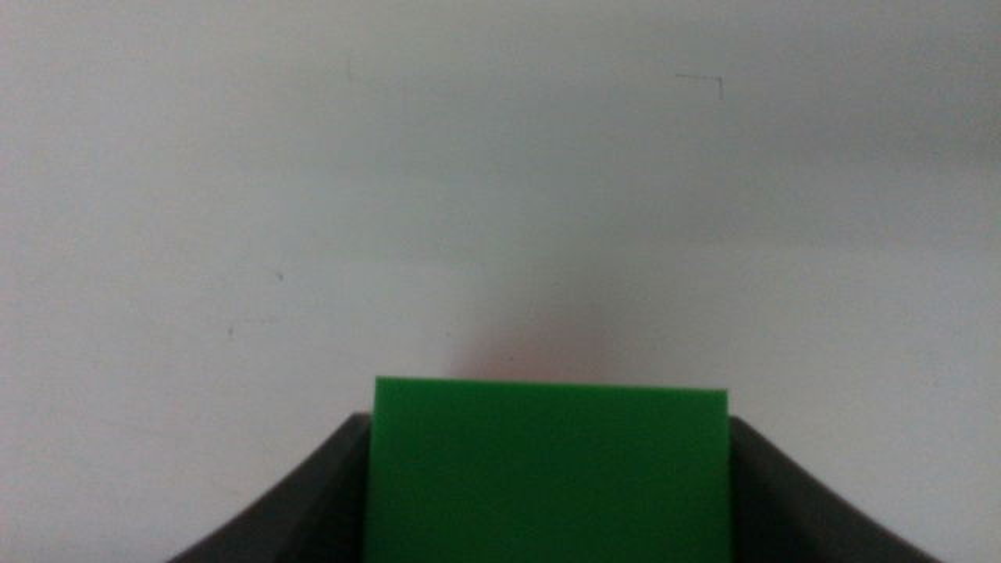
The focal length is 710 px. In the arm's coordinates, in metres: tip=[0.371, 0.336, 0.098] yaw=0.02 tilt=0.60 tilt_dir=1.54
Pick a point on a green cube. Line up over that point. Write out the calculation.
Green cube: pixel (546, 468)
Spot straight below the gripper: (540, 468)
Offset right in the picture ≈ -0.001 m
Offset up in the picture ≈ 0.000 m
Picture right, in the arm's axes = (cos(yaw), sin(yaw)) = (cos(0.02), sin(0.02)) = (1.000, 0.020)
Picture up, in the arm's axes = (-sin(yaw), cos(yaw)) = (-0.020, 1.000)
Move = offset right * picture right + offset up * picture up = -0.001 * (1.000, 0.020) + 0.000 * (-0.020, 1.000) = (-0.001, 0.000) m
Goal = tip + move = (0.371, 0.336) + (-0.001, 0.000) = (0.370, 0.336) m
Length of the move = sqrt((-0.001)^2 + 0.000^2) = 0.001 m
Lined up already (within 0.02 m)? 0.001 < 0.02, so yes
